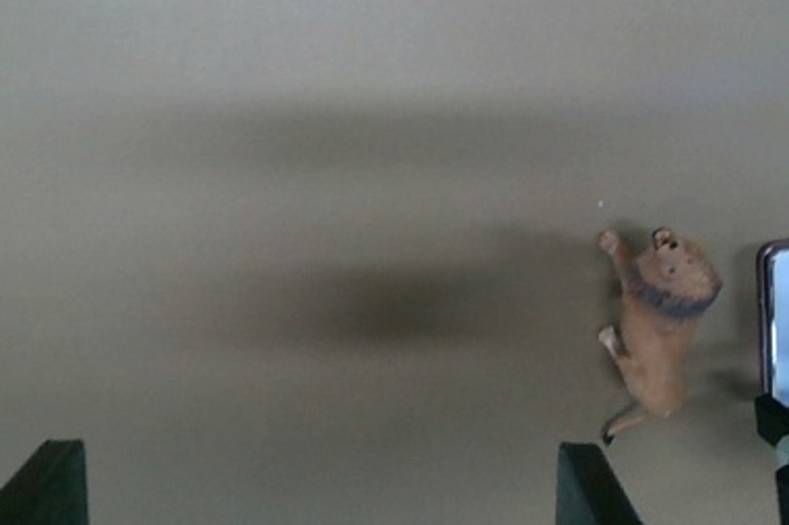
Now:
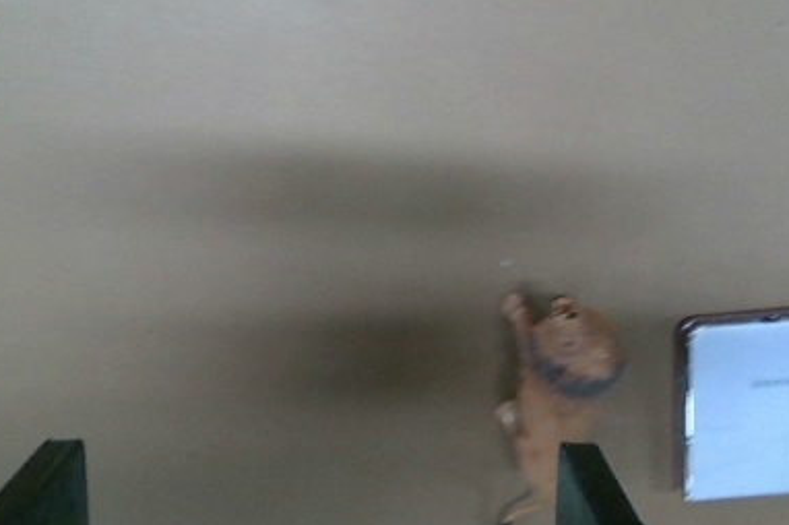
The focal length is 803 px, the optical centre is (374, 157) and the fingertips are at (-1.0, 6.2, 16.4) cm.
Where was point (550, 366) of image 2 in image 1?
[654, 291]
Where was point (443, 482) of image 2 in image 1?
[552, 402]
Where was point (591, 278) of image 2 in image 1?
[680, 211]
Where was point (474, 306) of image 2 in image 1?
[571, 242]
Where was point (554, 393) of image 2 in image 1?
[658, 316]
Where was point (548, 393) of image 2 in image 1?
[651, 316]
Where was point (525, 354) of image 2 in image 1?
[626, 283]
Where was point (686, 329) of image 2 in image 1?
[767, 254]
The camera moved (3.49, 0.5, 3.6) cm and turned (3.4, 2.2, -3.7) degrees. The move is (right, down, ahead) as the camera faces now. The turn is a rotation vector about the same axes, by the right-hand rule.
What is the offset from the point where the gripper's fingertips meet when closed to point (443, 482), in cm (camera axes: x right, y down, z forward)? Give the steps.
Same point in image 1: (552, 402)
Lens distortion: small
With the camera's turn undone = (552, 402) rotated by (-3.4, -2.2, 3.7) degrees = (505, 463)
Shift in x = 505 - 443 = 62 px
Pixels from centre = 505 - 374 = 131 px
Depth = (focal length × move right - pixels from centre × move ahead) / shift = (803 × 3.49 - 131 × 3.6) / 62 = (2802.47 - 471.6) / 62 = 2330.87 / 62 = 37.6 cm
Right of the camera = (x - centre x) × depth / focal length = (443 - 374) × 37.6 / 803 = 3.2 cm
Down from the camera = (y - centre y) × depth / focal length = (482 - 157) × 37.6 / 803 = 15.2 cm
From the fingertips = (right, down, depth) - fingertips = (3.2, 15.2, 37.6) - (-1.0, 6.2, 16.4) = (4.2, 9.0, 21.2) cm
Between the fingers? no
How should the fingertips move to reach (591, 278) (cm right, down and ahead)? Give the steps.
Same point in image 1: (680, 211)
Lens distortion: small
With the camera's turn undone = (680, 211) rotated by (-3.4, -2.2, 3.7) degrees = (641, 277)
Shift in x = 641 - 591 = 50 px
Pixels from centre = 641 - 374 = 267 px
Depth = (focal length × move right - pixels from centre × move ahead) / shift = (803 × 3.49 - 267 × 3.6) / 50 = (2802.47 - 961.2) / 50 = 1841.27 / 50 = 36.8 cm
Right of the camera = (x - centre x) × depth / focal length = (591 - 374) × 36.8 / 803 = 9.9 cm
Down from the camera = (y - centre y) × depth / focal length = (278 - 157) × 36.8 / 803 = 5.5 cm
From the fingertips = (right, down, depth) - fingertips = (9.9, 5.5, 36.8) - (-1.0, 6.2, 16.4) = (10.9, -0.7, 20.4) cm
Between the fingers? no
